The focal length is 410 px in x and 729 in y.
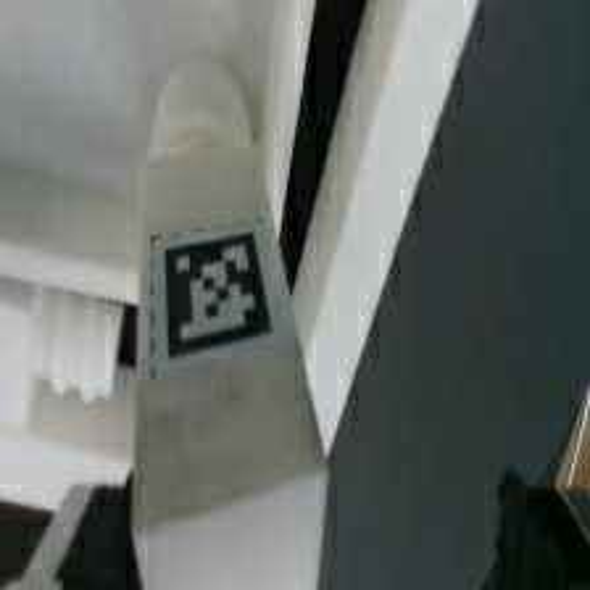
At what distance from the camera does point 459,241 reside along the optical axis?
18.6 cm

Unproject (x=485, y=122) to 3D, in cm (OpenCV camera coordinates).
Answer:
(7.5, -3.8, 16.8)

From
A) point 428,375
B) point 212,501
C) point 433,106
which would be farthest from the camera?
point 428,375

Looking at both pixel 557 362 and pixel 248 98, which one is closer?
pixel 248 98

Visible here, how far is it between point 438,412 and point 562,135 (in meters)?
0.093

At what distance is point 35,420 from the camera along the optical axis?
0.486 feet

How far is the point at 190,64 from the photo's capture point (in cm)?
13.5

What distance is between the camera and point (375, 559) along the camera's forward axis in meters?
0.254

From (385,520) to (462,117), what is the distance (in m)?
0.138

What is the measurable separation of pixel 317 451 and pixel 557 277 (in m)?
0.176

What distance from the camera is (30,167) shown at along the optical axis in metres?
0.142

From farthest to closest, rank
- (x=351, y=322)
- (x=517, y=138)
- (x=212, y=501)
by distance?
(x=517, y=138), (x=351, y=322), (x=212, y=501)

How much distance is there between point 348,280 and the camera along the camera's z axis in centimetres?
14.6

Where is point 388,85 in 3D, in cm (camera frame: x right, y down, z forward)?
(2.7, -3.5, 12.5)

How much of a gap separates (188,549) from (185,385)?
17mm

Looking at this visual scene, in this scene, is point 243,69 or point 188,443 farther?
point 243,69

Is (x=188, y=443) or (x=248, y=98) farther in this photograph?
(x=248, y=98)

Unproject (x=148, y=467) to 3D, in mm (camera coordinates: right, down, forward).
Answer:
(-26, 17, 72)

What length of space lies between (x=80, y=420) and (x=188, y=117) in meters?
0.080

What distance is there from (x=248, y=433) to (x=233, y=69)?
0.088 metres

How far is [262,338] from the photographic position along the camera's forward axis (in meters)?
0.085

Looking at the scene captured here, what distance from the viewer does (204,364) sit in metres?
0.082

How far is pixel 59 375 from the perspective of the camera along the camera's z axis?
0.494ft
